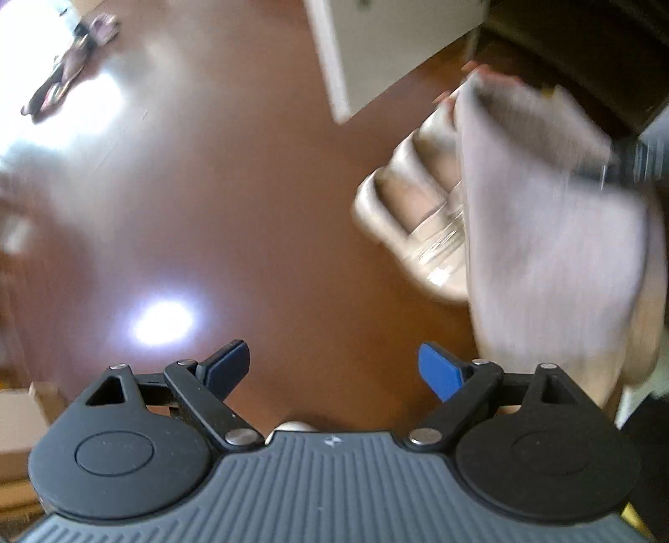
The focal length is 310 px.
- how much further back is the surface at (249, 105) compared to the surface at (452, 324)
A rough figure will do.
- The offset in depth of the surface at (249, 105) relative to the surface at (452, 324) is 6 in.
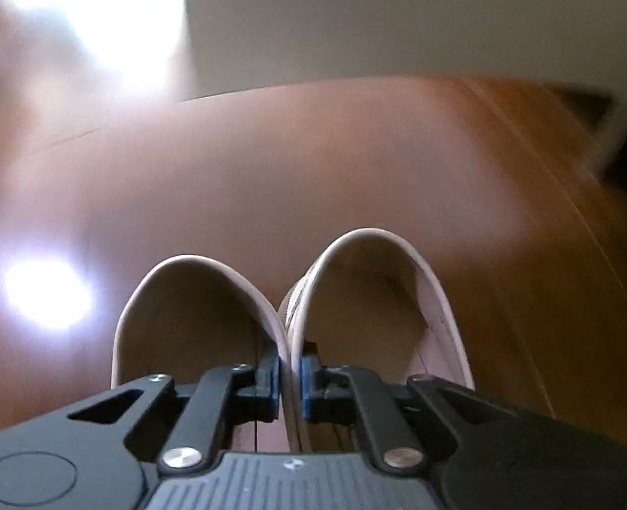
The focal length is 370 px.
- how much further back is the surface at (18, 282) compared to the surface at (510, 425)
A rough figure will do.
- The offset in depth of the surface at (18, 282) relative to the surface at (510, 425) is 6 in.
